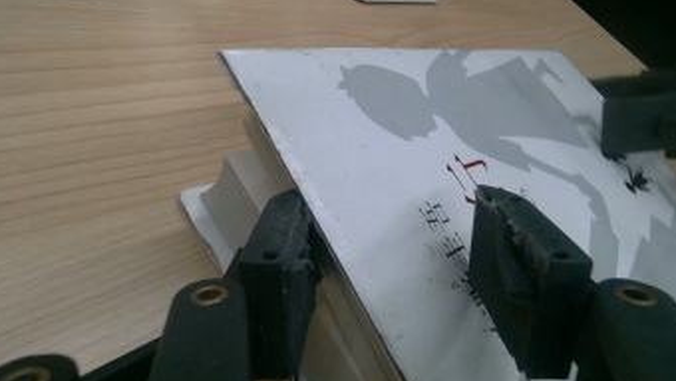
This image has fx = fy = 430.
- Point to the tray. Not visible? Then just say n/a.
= n/a
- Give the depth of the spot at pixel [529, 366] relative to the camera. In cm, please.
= 7.3
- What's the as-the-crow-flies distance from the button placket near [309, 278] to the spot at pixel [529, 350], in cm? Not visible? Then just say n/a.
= n/a
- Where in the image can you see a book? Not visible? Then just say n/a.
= [482, 129]
